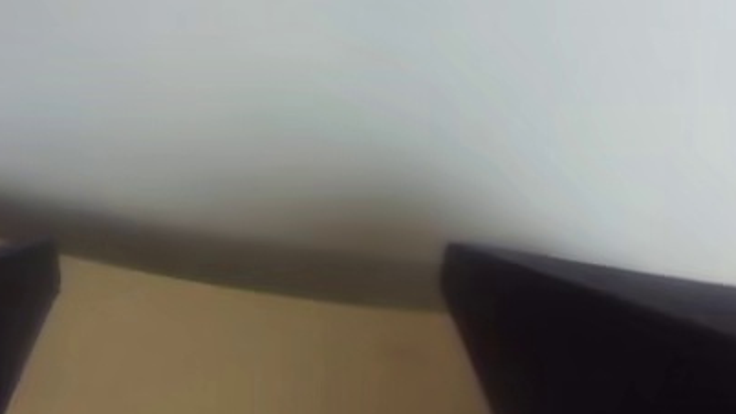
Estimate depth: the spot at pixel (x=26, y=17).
approximately 45.8 centimeters
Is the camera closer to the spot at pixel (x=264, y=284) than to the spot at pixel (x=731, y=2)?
no
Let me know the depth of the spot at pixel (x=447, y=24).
approximately 45.8 centimeters
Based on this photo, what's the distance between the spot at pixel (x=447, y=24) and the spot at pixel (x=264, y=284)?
approximately 35.1 centimeters
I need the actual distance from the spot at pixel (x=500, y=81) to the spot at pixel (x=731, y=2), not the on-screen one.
approximately 21.0 centimeters
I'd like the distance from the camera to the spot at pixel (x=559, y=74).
approximately 48.5 centimeters
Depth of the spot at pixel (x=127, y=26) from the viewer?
approximately 46.4 centimeters
